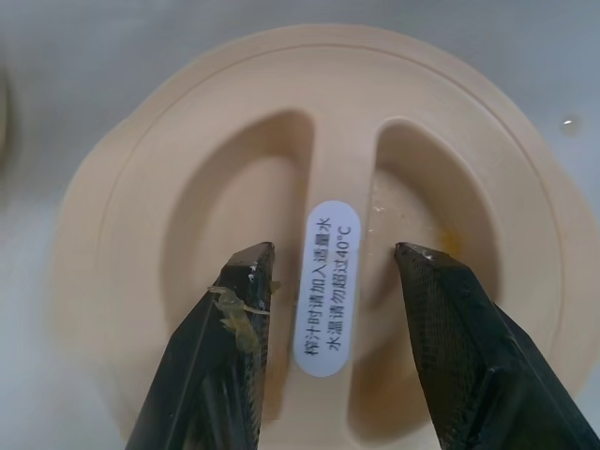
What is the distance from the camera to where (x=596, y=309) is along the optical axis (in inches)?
3.62

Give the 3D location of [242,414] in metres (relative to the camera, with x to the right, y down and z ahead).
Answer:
(-0.011, 0.037, 0.072)

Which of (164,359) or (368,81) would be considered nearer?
(164,359)

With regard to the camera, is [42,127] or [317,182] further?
[42,127]

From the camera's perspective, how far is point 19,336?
11.3cm

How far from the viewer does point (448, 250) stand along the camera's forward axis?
10.2cm

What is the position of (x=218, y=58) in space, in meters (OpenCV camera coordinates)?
(-0.022, -0.045, 0.099)

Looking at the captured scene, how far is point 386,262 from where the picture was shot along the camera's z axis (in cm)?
10.3

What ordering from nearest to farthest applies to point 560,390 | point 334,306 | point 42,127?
point 560,390, point 334,306, point 42,127

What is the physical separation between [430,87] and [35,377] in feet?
0.467

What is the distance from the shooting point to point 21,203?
0.119 meters

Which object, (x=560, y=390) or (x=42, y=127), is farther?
(x=42, y=127)

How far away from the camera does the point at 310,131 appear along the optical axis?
0.304 feet

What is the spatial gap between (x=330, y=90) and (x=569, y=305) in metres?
0.081

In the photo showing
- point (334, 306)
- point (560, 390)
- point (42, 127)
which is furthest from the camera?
point (42, 127)

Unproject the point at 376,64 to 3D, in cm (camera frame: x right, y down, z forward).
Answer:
(2.0, -4.3, 9.7)

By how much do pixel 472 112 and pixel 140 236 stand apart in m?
0.091

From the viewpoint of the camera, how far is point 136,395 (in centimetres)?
8.7

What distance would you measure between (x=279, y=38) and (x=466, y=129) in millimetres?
55

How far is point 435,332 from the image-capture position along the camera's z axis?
8.4cm

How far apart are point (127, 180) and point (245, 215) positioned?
3.2 cm

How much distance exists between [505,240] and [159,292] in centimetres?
8.6

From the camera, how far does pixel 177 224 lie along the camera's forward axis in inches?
3.72
